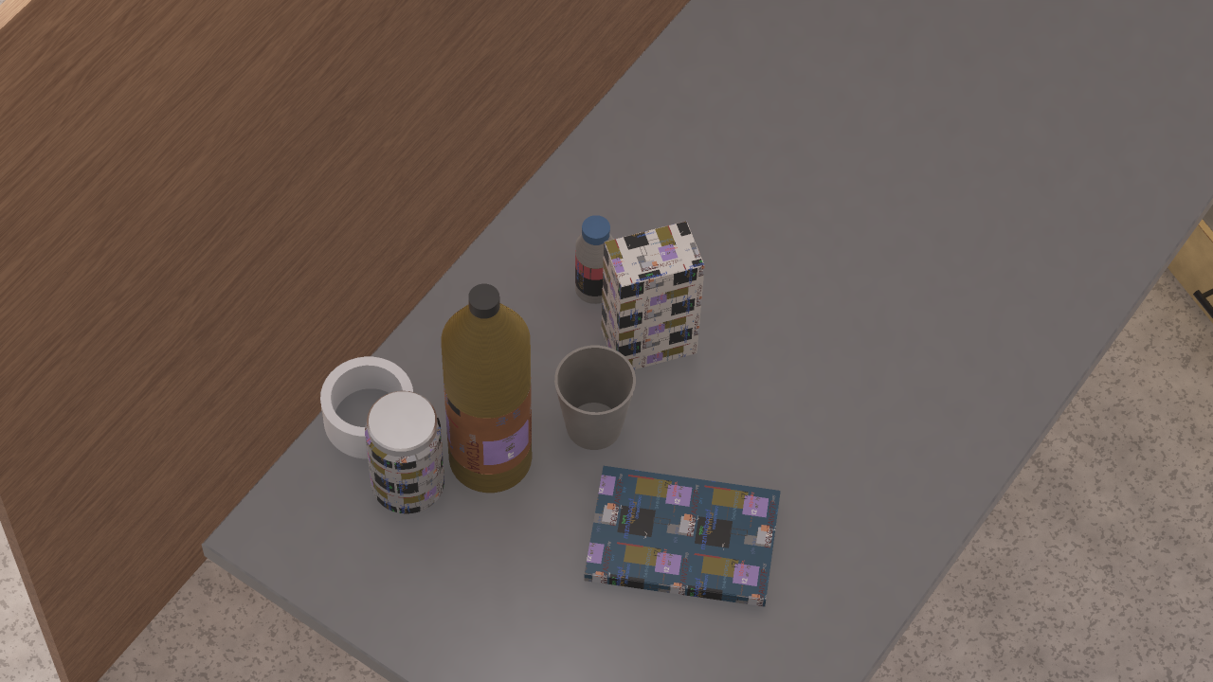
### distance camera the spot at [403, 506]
2.74 metres

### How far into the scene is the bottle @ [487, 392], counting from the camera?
2.60 metres

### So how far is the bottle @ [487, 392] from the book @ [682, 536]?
0.28 metres

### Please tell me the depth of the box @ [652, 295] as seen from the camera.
2.74 metres

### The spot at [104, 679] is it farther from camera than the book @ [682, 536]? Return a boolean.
True

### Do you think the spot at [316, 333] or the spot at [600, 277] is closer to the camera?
The spot at [600, 277]

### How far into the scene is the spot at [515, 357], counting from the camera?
2.58 metres

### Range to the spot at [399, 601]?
2.71 metres

